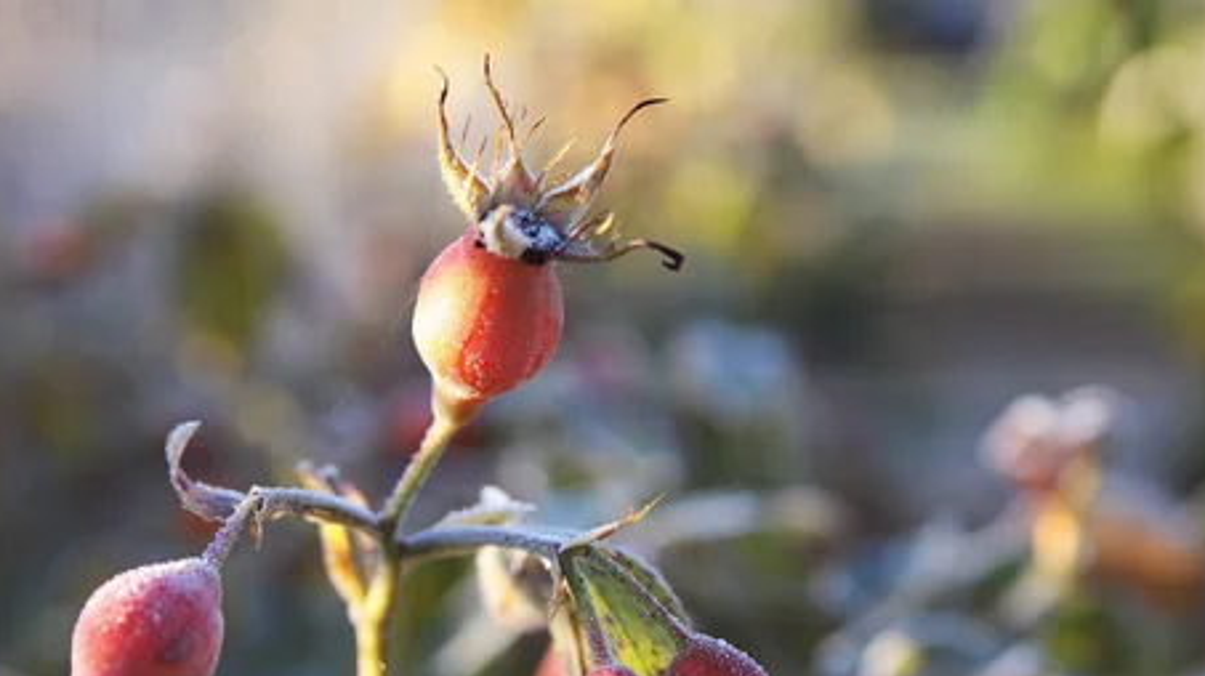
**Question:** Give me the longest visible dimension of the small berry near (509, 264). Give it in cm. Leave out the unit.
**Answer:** 3.4

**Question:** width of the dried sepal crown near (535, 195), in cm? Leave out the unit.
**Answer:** 2.5

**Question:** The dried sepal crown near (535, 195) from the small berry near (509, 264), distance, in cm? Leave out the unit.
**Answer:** 0.7

